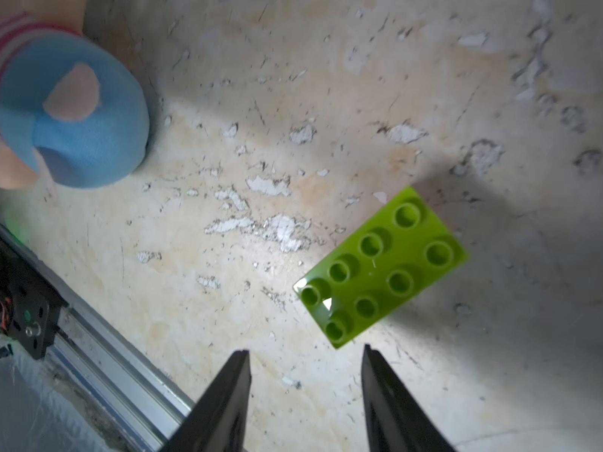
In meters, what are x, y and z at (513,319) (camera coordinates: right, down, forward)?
(0.095, 0.039, 0.117)

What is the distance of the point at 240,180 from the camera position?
0.160 meters

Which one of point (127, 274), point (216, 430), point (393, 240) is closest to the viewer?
point (216, 430)

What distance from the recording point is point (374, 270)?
97mm

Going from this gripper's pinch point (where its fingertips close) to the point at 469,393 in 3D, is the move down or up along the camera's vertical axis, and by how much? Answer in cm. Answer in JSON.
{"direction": "down", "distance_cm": 2.8}

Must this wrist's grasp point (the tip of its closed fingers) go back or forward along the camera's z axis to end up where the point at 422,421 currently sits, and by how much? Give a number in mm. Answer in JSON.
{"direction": "back", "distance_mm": 30}

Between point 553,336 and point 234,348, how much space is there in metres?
0.170

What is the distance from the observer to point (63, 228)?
0.770 ft

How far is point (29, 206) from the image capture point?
0.253 metres

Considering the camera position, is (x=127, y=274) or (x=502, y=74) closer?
(x=502, y=74)

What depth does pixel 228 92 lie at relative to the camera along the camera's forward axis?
157 millimetres

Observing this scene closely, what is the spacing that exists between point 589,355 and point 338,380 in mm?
112

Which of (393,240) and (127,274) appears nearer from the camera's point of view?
(393,240)

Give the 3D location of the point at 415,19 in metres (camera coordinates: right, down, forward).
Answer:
(0.053, -0.090, 0.118)

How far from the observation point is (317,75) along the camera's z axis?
0.137 m

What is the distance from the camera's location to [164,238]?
0.620 feet

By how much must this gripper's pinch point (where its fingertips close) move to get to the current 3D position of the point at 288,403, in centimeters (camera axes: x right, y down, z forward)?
(-0.7, 5.7, 6.8)

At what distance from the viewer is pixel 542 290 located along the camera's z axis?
0.369 feet

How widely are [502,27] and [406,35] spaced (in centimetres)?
3.8

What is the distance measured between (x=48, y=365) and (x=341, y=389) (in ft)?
1.005

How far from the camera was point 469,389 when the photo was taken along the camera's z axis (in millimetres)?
127

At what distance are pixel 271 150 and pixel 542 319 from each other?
15.1cm

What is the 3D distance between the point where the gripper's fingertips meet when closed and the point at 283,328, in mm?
65

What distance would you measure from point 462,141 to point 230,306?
6.26 inches

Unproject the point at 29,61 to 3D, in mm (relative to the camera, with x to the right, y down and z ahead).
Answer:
(-136, -76, 122)

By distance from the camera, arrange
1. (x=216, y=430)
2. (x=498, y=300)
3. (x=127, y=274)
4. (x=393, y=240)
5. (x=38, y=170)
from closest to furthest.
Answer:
(x=216, y=430) < (x=393, y=240) < (x=498, y=300) < (x=38, y=170) < (x=127, y=274)

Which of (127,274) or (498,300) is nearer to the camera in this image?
(498,300)
